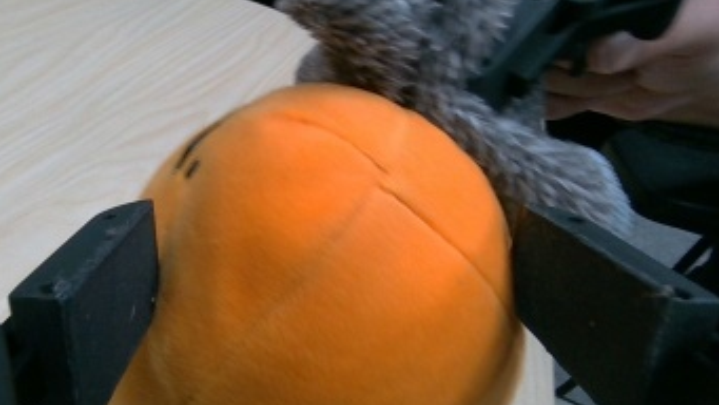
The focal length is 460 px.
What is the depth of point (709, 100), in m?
0.200
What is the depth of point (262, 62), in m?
0.382
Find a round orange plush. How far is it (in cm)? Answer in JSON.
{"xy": [334, 338], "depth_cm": 9.2}
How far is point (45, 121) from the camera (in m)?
0.276
